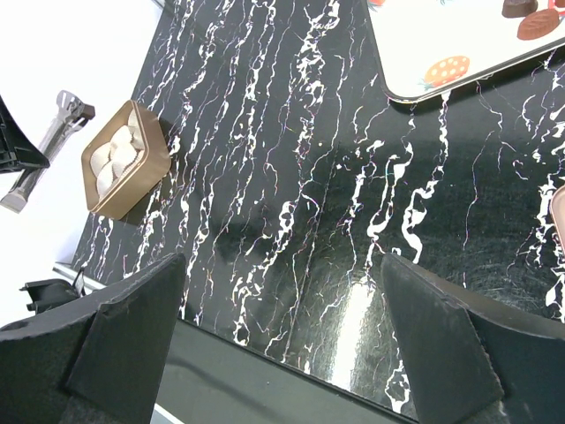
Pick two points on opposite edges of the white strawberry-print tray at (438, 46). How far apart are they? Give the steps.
Actual size ≈ 18.4 cm
Edges: (377, 51), (545, 51)
Size in the image = 545 - 377 = 168 px
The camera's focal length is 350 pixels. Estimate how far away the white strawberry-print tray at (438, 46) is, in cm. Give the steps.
Depth = focal length · actual size / size in the image = 350 · 18.4 / 168 = 38.3 cm
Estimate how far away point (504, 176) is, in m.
0.346
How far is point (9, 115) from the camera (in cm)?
43.5
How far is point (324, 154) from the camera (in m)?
0.473
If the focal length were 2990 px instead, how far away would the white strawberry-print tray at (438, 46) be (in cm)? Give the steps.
Depth = focal length · actual size / size in the image = 2990 · 18.4 / 168 = 327.5 cm
